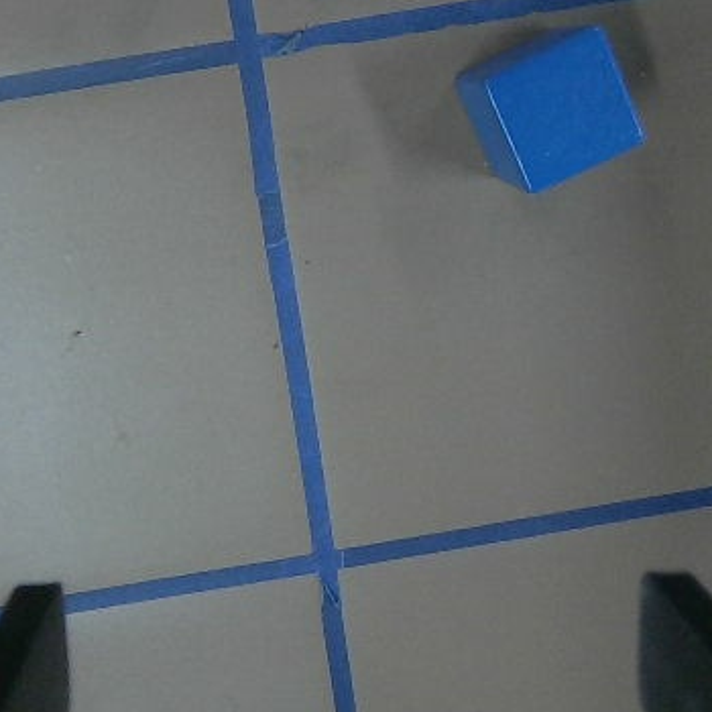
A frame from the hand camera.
> distance gripper fingertips→the blue block at pixel [550, 106], in centimeters?
24.5 cm
